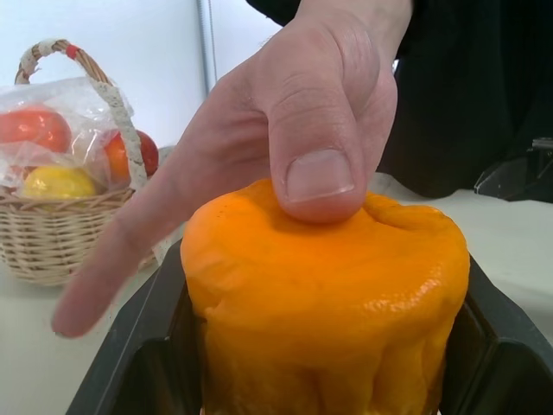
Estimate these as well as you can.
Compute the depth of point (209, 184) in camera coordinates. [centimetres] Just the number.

14.1

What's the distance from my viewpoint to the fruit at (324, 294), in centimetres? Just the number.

5.5

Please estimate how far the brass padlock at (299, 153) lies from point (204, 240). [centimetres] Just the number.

no brass padlock in this image

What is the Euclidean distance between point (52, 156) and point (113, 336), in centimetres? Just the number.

33.7

